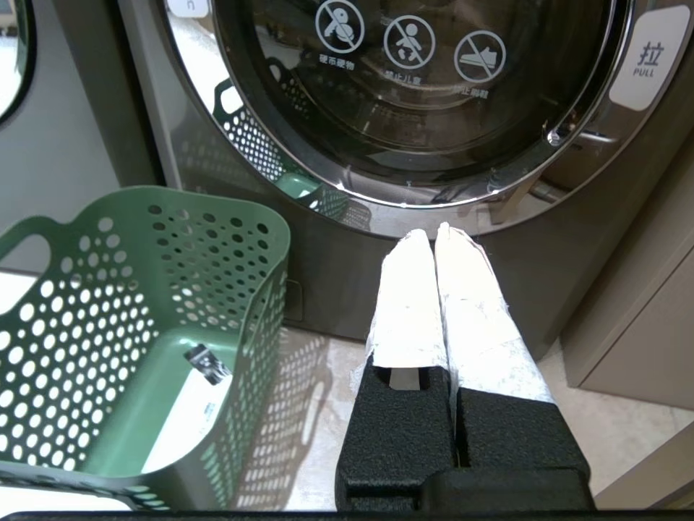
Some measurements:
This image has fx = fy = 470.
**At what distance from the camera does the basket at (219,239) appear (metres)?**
I'd estimate 0.73 metres.

